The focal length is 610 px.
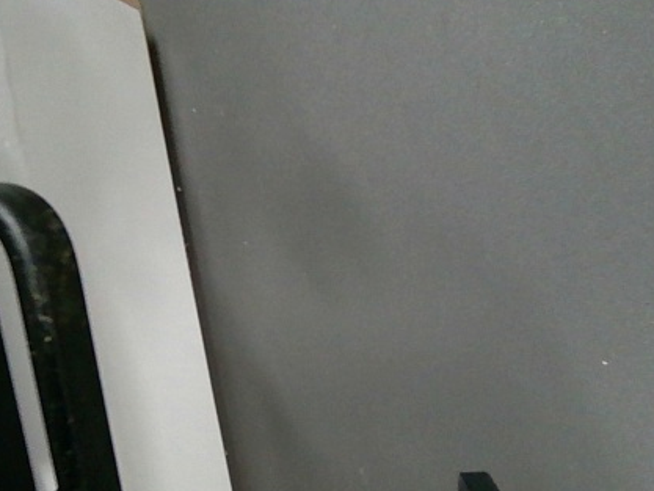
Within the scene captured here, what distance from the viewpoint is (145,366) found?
0.760 feet

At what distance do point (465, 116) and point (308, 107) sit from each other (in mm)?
66

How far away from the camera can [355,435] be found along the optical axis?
274mm

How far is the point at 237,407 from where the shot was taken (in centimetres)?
28.7

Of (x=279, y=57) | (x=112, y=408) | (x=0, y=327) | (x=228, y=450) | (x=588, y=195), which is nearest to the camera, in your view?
(x=0, y=327)

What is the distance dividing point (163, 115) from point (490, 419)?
0.652 feet

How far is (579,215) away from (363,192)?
8.8cm

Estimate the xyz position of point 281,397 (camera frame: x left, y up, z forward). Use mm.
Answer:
(21, -71, 281)

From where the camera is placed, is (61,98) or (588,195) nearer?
(61,98)

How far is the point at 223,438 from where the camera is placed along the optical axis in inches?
11.42

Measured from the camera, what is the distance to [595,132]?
23.8 centimetres

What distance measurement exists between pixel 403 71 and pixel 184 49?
9.9cm

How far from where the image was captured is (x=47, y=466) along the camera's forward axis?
0.501 feet

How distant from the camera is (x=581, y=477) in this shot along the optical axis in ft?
0.827

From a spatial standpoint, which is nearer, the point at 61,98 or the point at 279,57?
the point at 61,98

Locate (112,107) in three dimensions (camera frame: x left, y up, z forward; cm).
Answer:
(8.3, 5.3, 23.6)

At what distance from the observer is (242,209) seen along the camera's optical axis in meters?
0.276

